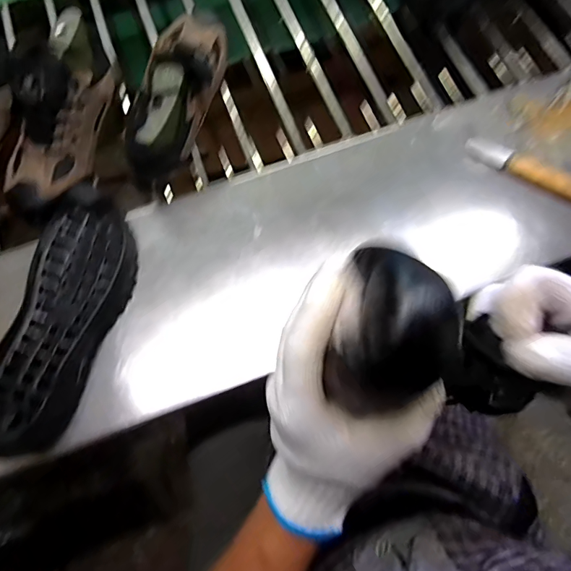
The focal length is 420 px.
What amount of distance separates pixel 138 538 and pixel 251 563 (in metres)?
0.800

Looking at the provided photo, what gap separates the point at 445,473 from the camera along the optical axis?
517 millimetres

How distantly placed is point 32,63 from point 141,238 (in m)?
0.226

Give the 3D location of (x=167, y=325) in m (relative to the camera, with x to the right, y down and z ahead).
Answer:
(-0.134, 0.045, 0.467)

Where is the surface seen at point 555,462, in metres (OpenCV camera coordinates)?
(0.675, 0.445, 1.128)

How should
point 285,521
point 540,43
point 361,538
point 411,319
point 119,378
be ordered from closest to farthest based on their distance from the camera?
point 411,319 → point 285,521 → point 361,538 → point 119,378 → point 540,43

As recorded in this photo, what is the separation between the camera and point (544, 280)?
10.83 inches

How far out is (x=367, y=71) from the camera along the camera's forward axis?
2.026 ft

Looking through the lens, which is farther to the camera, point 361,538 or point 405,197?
point 405,197

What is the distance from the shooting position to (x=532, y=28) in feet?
2.221

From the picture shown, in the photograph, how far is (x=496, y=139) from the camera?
1.797 ft

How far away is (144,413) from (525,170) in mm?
531

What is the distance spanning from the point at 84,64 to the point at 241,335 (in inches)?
15.12

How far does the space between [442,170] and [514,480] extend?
384 mm

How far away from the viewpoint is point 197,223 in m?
0.495

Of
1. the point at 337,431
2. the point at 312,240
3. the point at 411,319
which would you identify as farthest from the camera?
the point at 312,240

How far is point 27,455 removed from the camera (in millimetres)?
395

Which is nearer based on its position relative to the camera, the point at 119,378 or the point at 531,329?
the point at 531,329

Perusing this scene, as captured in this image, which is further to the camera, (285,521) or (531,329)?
(285,521)

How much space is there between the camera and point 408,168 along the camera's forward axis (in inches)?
20.81

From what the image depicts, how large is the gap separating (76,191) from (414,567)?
1.505 feet

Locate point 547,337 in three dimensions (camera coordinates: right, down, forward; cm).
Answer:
(15.8, 3.1, 26.9)

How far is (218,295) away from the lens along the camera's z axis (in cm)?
48.1
